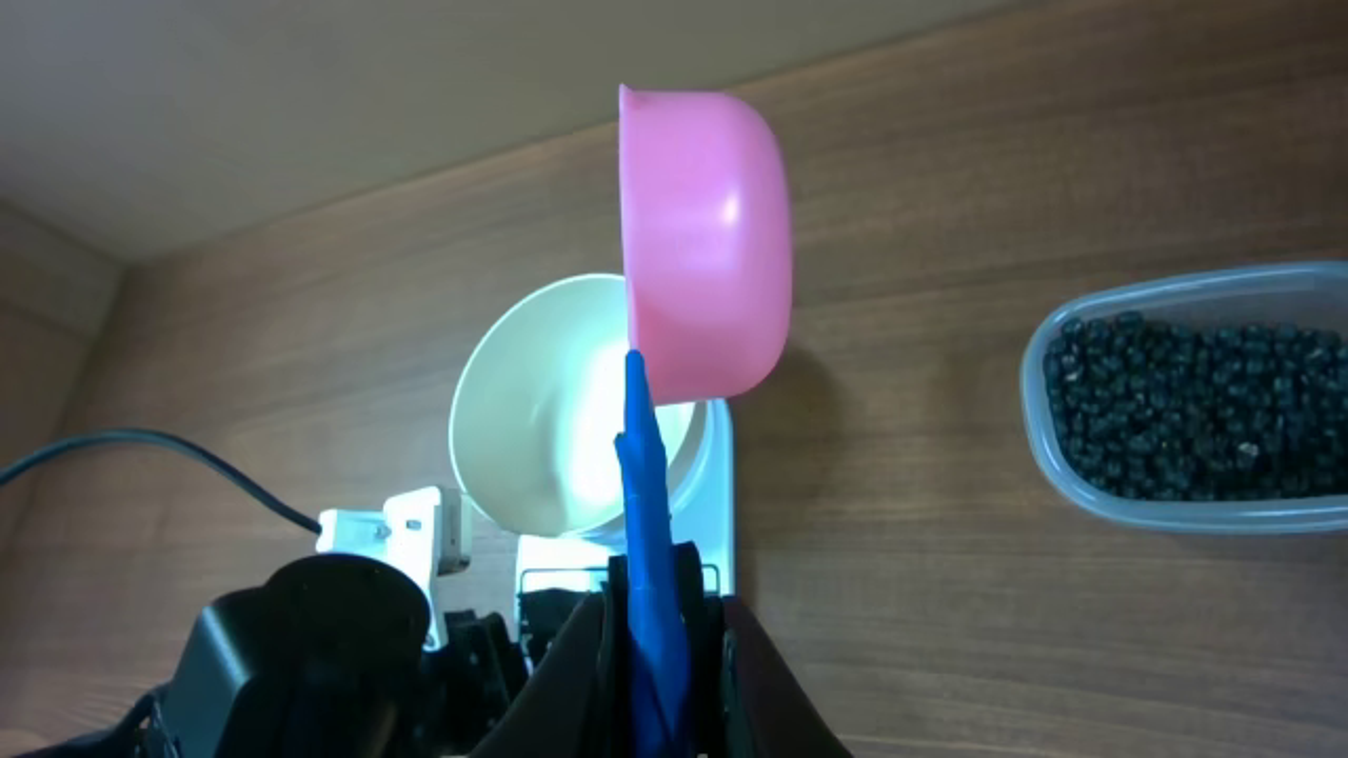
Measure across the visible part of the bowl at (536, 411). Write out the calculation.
Physical size ≈ 15.6 cm
Opposite edges: (534, 533), (540, 289)
Size in the image = sqrt((540 - 534)^2 + (533 - 289)^2) = 244 px
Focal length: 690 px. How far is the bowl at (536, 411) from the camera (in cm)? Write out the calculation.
Distance from the camera = focal length * physical size / size in the image = 690 * 15.6 / 244 = 44.1 cm
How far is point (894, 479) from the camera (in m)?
0.415
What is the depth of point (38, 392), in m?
0.795
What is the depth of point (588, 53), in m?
0.576
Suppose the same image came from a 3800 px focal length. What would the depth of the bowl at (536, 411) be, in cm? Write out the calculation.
Distance from the camera = focal length * physical size / size in the image = 3800 * 15.6 / 244 = 243.0 cm
